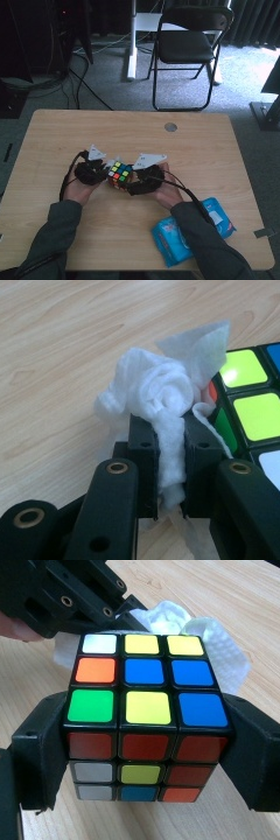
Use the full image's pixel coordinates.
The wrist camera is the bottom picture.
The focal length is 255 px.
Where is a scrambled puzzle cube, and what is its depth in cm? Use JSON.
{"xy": [147, 715], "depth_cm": 7.8}
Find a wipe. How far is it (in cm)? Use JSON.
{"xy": [212, 648], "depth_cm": 12.9}
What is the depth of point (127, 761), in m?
0.085
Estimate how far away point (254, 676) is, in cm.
23.4
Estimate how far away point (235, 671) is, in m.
0.137
